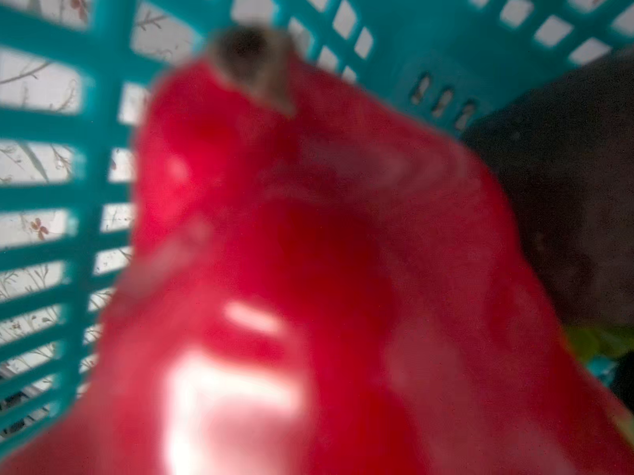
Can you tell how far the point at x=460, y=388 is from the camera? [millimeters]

Seen from the camera, the point at x=460, y=388 lies at a depth of 45 millimeters.

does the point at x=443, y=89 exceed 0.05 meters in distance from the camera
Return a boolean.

true

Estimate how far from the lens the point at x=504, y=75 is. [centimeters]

In this image, the depth of the point at x=504, y=75 is roughly 7.9 centimeters.

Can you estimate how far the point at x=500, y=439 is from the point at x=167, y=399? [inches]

The point at x=500, y=439 lies at a distance from the point at x=167, y=399 of about 2.2 inches.

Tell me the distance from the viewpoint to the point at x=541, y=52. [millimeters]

In camera coordinates, the point at x=541, y=52 has a depth of 70 millimeters.

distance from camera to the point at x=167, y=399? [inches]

The distance from the camera to the point at x=167, y=399 is 1.8 inches.

